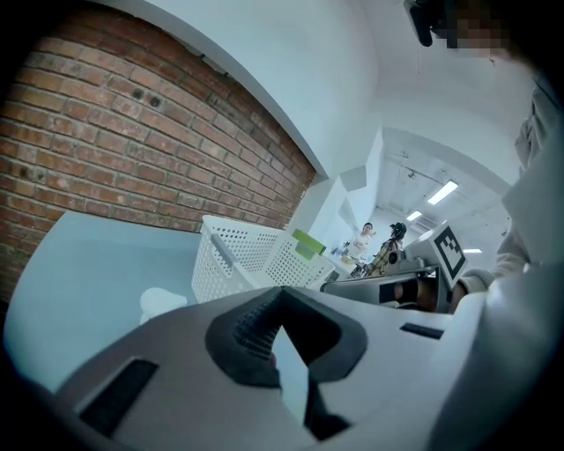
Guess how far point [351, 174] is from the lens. The picture puts point [351, 174] at a depth of 0.980 metres.
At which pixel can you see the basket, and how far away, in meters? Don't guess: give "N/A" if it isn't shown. [250, 260], 0.474 metres
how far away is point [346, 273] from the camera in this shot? The camera sees point [346, 273] at a depth of 1.390 metres.
